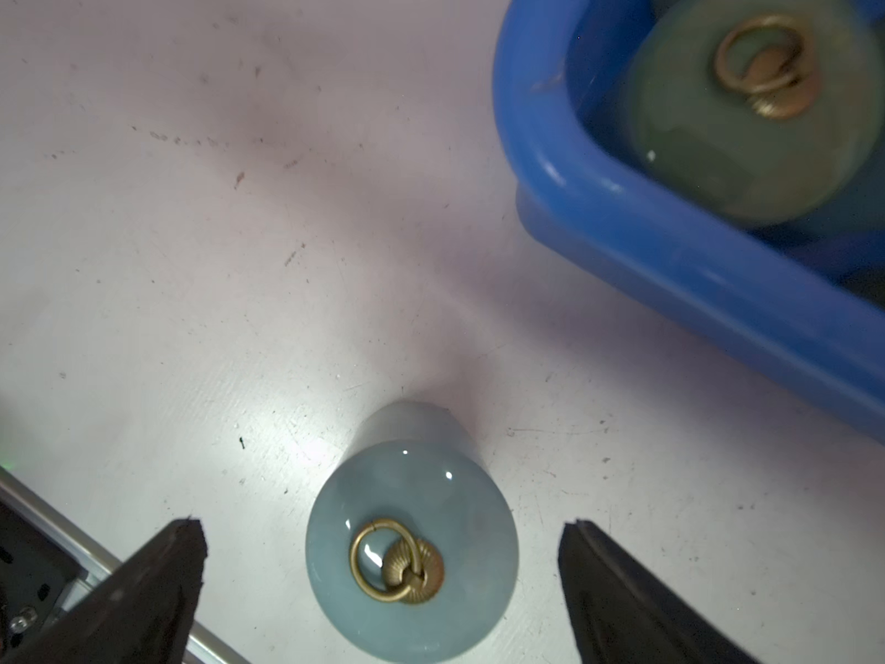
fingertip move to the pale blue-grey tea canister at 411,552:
0.7 centimeters right, 3.0 centimeters down and 1.8 centimeters forward.
